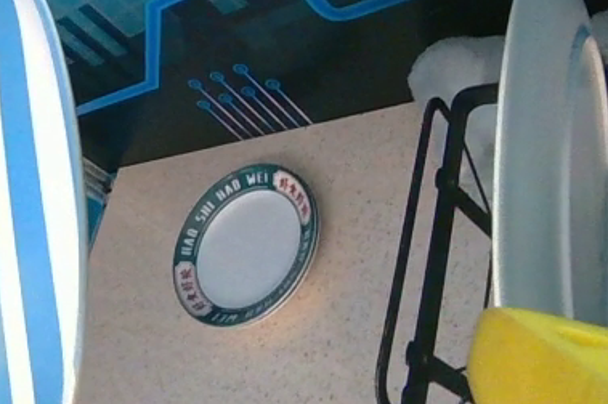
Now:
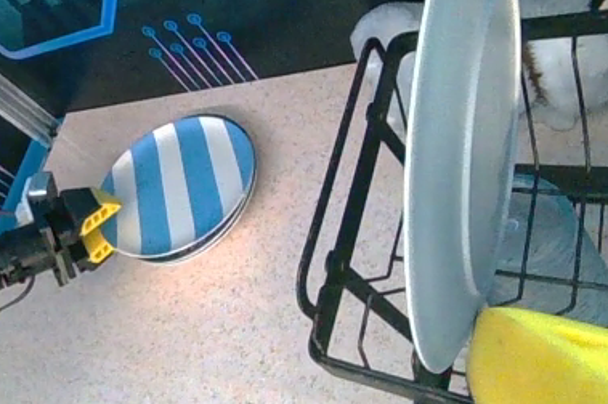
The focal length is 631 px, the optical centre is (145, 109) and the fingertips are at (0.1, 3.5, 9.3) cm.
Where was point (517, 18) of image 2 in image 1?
[602, 78]
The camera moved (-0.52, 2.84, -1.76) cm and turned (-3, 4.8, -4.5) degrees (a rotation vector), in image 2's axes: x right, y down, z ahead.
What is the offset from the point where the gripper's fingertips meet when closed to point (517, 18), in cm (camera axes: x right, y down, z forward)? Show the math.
Same point in image 1: (602, 78)
Lens distortion: small
Corrected for the turn = (602, 78) rotated by (3, -4.8, 4.5) degrees = (529, 80)
Parallax in y = 80 − 18 = 62 px
Pixels from centre = 80 − 109 = -29 px
Depth = (focal length × move down − pixels from centre × move ahead) ÷ parallax = (631 × 2.84 − (-29) × (-1.76)) ÷ 62 = (1792.04 − 51.04) ÷ 62 = 1741 ÷ 62 = 28.1 cm
Right of the camera ≈ 16.8 cm
Down from the camera ≈ -4.1 cm
From the fingertips = (right, down, depth) − fingertips = (16.8, -4.1, 28.1) − (0.1, 3.5, 9.3) = (16.7, -7.6, 18.8) cm
If I closed now, would that point be between the fingertips? no
